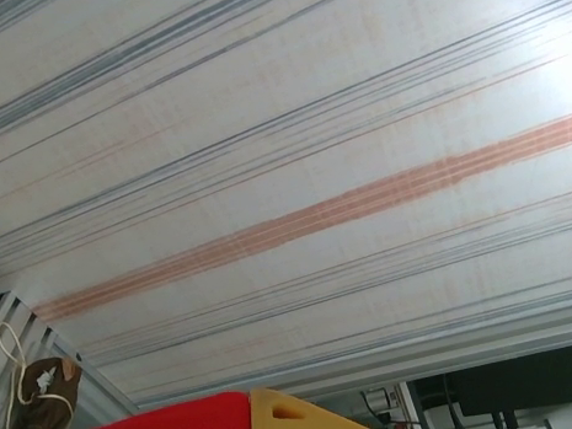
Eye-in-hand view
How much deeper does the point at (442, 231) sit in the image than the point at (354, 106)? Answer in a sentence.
The depth of the point at (442, 231) exceeds that of the point at (354, 106) by 8.7 centimeters.

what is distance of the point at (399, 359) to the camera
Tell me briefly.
The scene depth at the point at (399, 359) is 61.7 centimeters.

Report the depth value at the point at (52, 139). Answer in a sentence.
The picture puts the point at (52, 139) at a depth of 43.8 centimeters.

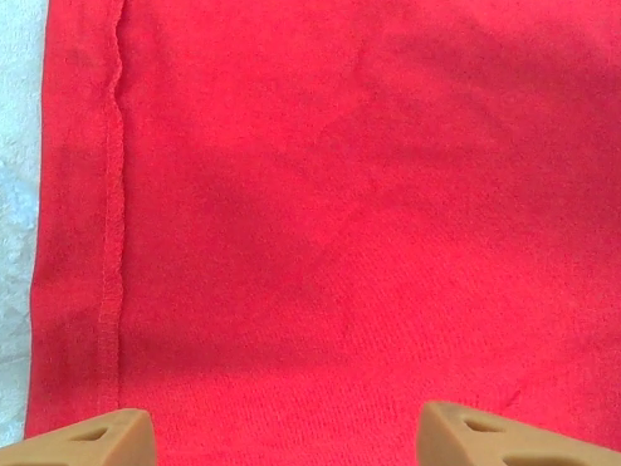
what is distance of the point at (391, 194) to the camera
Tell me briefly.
The scene depth at the point at (391, 194) is 19.7 centimeters.

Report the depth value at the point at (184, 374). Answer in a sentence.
The picture puts the point at (184, 374) at a depth of 17.7 centimeters.

